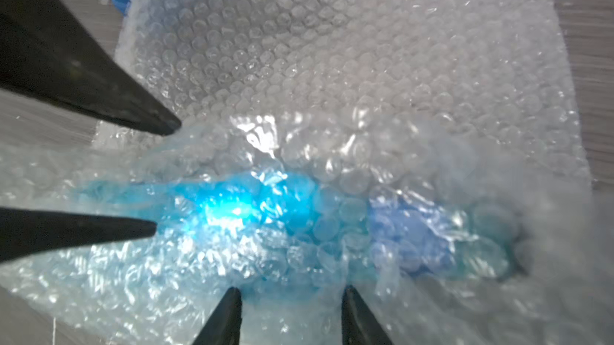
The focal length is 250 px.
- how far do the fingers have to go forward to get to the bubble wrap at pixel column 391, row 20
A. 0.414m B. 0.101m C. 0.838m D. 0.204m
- B
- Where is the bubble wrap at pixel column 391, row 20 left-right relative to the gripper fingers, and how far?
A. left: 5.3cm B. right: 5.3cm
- B
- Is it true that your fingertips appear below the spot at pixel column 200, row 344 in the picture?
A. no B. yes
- A
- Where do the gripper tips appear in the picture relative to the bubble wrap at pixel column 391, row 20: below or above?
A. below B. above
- A
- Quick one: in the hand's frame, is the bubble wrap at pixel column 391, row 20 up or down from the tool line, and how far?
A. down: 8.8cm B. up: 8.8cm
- B
